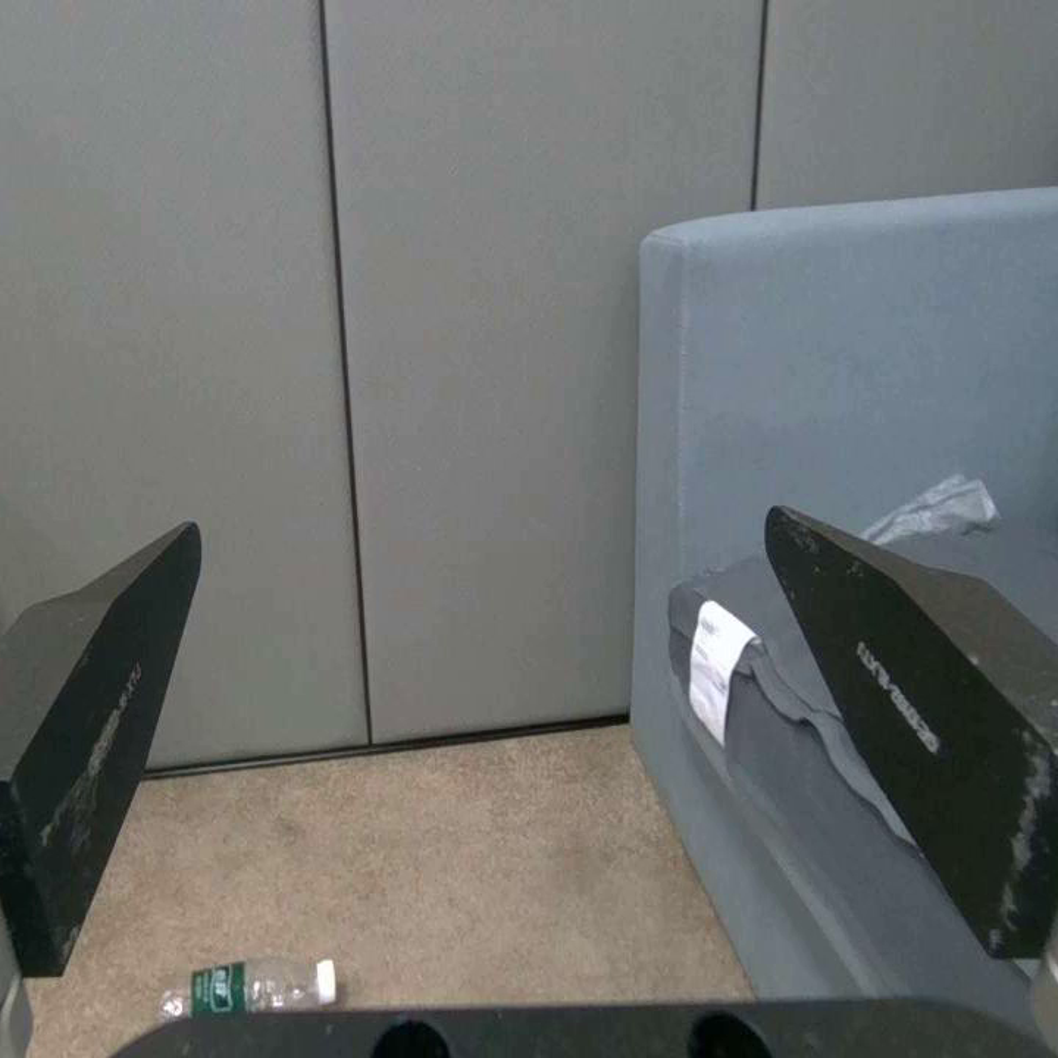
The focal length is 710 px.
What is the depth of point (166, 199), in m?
0.76
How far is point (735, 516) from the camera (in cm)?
77.8
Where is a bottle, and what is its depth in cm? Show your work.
Location: (250, 985)
Edges: (163, 994), (337, 980)
Size in the image = √((337 - 163)² + (994 - 980)²) = 175 px
Real size ≈ 18.2 cm
Depth = focal length × real size / size in the image = 710 × 18.2 / 175 = 73.8 cm
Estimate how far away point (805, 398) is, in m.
0.76
